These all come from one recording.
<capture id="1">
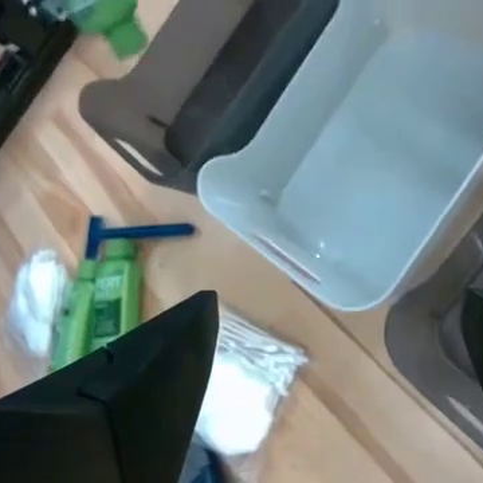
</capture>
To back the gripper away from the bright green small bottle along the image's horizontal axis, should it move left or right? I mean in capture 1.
right
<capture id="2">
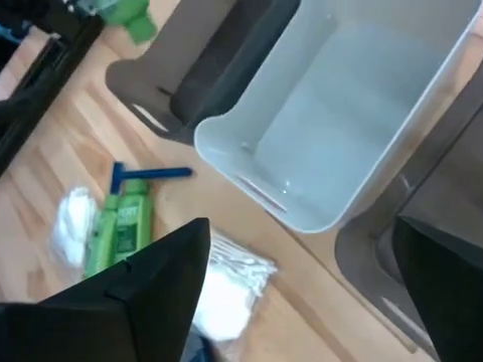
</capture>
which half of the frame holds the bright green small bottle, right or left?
left
